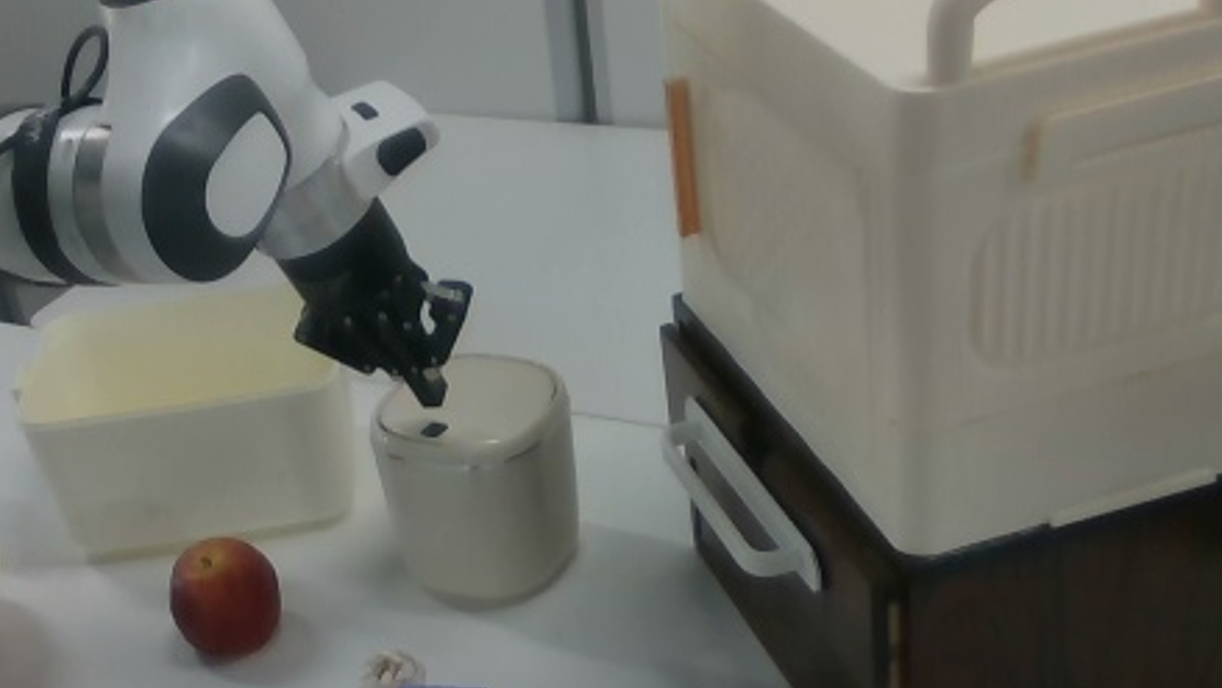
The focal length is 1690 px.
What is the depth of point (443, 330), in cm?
107.3
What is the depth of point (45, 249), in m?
0.899
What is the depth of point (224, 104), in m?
0.876
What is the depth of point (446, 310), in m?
1.057
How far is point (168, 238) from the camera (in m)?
0.862
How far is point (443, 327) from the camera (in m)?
1.071
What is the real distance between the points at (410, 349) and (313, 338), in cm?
6.8
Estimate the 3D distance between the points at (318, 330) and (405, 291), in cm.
8.4
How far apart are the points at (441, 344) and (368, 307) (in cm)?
5.2
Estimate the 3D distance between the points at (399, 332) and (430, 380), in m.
0.060
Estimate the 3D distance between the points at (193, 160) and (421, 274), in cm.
23.0
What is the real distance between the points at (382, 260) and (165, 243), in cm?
18.9
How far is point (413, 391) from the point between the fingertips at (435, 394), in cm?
2.2
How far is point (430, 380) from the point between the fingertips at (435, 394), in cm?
2.5
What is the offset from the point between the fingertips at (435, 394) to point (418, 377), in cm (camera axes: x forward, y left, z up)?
-3.1, 0.9, 0.9
